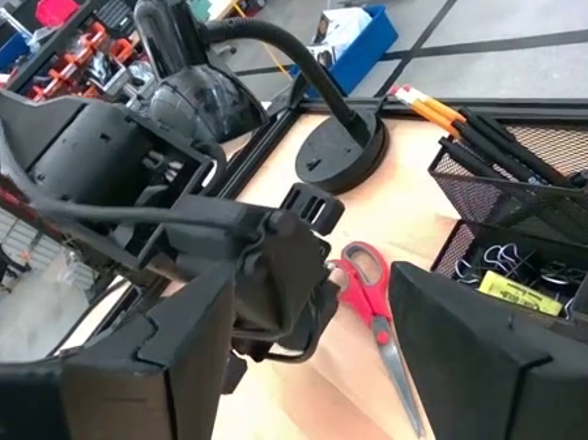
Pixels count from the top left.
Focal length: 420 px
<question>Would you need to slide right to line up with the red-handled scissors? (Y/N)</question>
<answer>Y.</answer>
